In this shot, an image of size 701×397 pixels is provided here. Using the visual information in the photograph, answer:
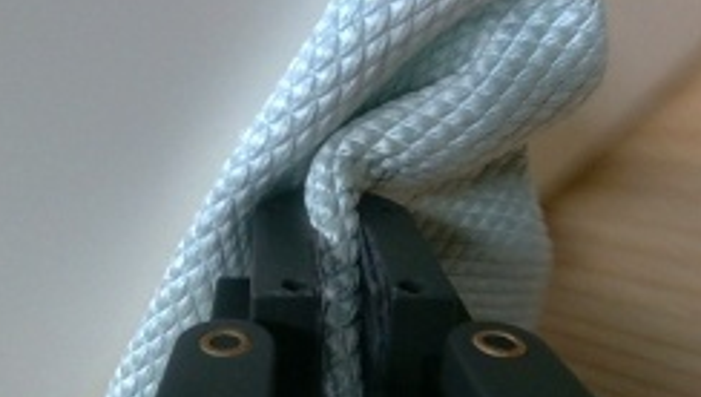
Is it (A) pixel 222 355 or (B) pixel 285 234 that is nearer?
(A) pixel 222 355

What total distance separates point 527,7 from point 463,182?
31 millimetres

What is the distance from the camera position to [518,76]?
97 millimetres

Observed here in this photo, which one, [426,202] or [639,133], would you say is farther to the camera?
[639,133]

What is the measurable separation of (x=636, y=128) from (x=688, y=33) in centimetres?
2.6

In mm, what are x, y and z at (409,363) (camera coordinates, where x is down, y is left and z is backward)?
(20, -7, -77)

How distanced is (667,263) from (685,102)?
4.2 cm

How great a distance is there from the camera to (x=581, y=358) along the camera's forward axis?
0.145 meters

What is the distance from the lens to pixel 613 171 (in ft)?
0.535

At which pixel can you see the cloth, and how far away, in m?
(432, 76), 0.100 m

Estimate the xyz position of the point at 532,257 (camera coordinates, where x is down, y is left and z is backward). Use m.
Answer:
(0.011, -0.034, -0.124)

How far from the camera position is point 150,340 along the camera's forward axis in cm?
9.4

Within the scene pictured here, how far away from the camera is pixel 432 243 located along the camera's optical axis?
0.398 ft

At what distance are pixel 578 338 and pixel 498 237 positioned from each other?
45 millimetres

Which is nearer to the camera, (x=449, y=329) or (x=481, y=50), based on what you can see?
(x=449, y=329)

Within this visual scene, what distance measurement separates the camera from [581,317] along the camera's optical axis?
14.9 cm

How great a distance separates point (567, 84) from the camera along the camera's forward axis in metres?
0.099

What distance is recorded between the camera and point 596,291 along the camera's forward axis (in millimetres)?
151
